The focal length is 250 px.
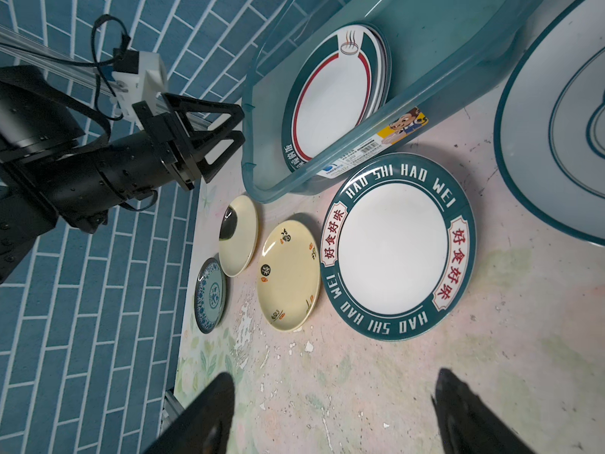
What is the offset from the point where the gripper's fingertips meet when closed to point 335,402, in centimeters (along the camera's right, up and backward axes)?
(3.0, -14.3, -20.5)

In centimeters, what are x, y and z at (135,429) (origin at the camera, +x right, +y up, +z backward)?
(-42.9, -49.0, -69.2)

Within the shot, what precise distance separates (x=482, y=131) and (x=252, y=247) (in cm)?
38.2

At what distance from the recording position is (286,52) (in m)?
0.49

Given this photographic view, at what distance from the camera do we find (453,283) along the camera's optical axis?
20.9cm

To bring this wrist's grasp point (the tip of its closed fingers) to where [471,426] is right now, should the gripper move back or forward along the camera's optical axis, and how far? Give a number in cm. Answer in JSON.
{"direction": "back", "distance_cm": 3.0}

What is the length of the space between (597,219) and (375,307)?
18.9 cm

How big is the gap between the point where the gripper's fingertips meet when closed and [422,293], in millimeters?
178

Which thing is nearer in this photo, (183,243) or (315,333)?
(315,333)

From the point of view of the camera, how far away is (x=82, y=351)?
0.64 meters

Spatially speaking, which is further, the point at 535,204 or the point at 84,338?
the point at 84,338

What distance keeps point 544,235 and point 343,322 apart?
0.702 feet

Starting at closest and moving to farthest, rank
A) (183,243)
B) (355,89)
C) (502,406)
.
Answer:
1. (502,406)
2. (355,89)
3. (183,243)

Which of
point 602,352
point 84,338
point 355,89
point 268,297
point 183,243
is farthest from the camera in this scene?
point 183,243

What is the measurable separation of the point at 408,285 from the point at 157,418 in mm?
811

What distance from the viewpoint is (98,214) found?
0.967 feet

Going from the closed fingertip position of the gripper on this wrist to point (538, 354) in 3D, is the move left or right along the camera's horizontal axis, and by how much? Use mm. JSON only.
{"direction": "right", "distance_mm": 163}

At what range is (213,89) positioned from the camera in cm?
68.5

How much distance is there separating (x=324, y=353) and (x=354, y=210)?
0.573 ft

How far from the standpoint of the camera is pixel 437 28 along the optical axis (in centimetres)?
27.6

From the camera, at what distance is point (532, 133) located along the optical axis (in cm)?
19.0

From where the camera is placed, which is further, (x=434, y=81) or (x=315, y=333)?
(x=315, y=333)

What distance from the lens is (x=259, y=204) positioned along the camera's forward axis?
0.51 meters

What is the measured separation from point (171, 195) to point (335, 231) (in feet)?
2.06

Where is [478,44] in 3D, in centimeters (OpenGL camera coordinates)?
(11.7, 11.2, -16.1)

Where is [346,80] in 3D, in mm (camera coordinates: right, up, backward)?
(62, 184, -347)

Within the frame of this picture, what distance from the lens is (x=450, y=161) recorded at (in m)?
0.24
